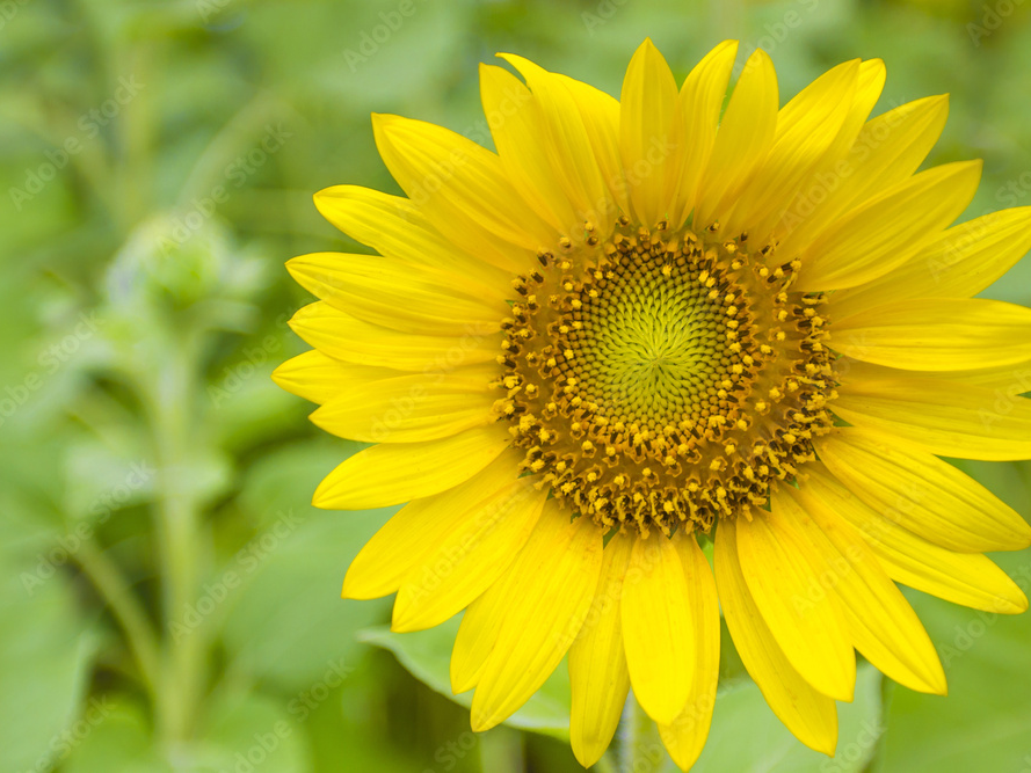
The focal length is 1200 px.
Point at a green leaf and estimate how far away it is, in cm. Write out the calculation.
Pixel: (436, 676)
Edge pixels: (360, 632), (568, 717)
Size in pixels = sqrt((568 - 360)^2 + (717 - 632)^2) = 225 px
Physical size: about 4.8 cm
Depth = focal length * physical size / size in pixels = 1200 * 4.8 / 225 = 25.6 cm
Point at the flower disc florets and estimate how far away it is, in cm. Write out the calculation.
Pixel: (665, 376)
Edge pixels: (500, 359), (834, 392)
Size in pixels = sqrt((834 - 500)^2 + (392 - 359)^2) = 336 px
Physical size: about 7.4 cm
Depth = focal length * physical size / size in pixels = 1200 * 7.4 / 336 = 26.4 cm
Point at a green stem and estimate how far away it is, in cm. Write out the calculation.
Pixel: (175, 549)
Edge pixels: (175, 344), (175, 751)
Size in pixels = 751 - 344 = 407 px
Physical size: about 11.2 cm
Depth = focal length * physical size / size in pixels = 1200 * 11.2 / 407 = 33.0 cm
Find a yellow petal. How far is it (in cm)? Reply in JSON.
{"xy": [994, 374], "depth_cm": 22.9}
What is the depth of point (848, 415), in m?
0.248
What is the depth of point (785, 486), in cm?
25.6
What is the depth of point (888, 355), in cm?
23.7
